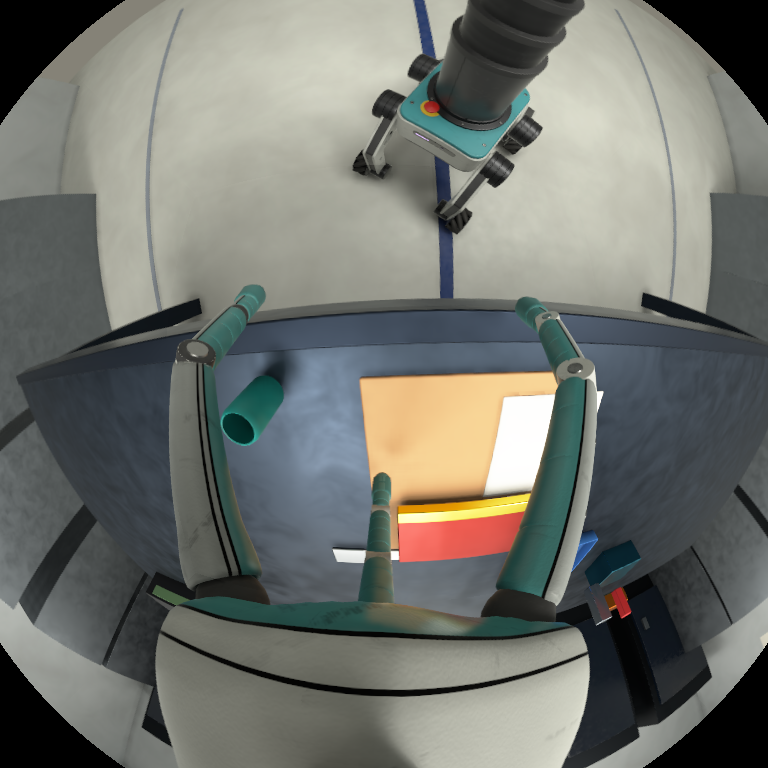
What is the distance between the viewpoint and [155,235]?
83.6cm

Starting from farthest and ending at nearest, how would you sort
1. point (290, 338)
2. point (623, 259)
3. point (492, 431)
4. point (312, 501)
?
point (623, 259) > point (312, 501) > point (492, 431) > point (290, 338)

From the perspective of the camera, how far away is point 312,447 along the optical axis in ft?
0.81

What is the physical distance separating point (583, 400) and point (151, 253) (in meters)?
1.51

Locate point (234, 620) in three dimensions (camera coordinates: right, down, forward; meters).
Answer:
(-0.019, 0.031, 0.023)

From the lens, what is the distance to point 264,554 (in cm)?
35.2

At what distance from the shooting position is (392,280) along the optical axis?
0.95m

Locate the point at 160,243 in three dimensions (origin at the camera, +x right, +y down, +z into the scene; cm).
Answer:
(-100.3, -63.1, 85.5)

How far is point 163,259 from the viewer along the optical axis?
0.89m

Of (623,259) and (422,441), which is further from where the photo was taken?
(623,259)

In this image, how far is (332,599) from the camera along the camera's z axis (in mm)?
423

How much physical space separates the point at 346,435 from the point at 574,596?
827 mm

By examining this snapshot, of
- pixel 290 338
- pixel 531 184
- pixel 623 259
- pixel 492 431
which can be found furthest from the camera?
pixel 623 259

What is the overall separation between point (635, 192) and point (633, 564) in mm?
1429

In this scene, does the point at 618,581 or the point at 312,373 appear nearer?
the point at 312,373

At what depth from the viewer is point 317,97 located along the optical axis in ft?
2.04

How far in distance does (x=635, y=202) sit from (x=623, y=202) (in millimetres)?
92

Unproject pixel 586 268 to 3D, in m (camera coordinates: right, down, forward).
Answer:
(0.835, -0.476, 0.870)

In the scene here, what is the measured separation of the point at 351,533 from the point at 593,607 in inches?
19.40

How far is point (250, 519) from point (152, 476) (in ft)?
0.56

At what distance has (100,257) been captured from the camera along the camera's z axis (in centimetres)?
84.2

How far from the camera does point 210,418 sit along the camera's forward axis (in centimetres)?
6.3

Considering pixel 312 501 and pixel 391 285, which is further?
pixel 391 285
